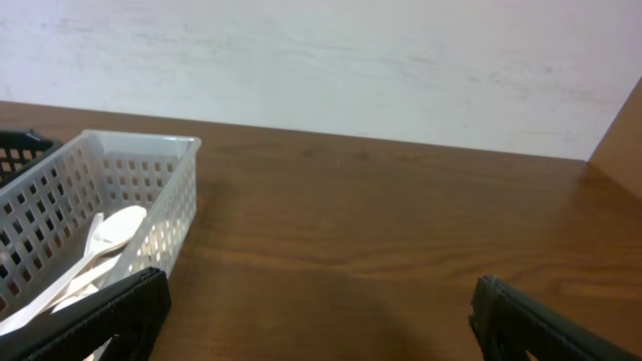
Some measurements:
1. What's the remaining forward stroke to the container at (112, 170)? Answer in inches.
8.0 inches
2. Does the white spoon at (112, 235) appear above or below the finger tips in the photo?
above
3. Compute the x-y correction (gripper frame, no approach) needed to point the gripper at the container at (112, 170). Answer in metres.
0.192 metres left, 0.046 metres down
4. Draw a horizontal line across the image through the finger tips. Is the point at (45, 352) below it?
yes
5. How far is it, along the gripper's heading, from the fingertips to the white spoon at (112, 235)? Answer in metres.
0.148 metres
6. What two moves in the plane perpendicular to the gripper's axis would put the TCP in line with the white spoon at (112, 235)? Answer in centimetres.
16.8 centimetres left, 8.0 centimetres down
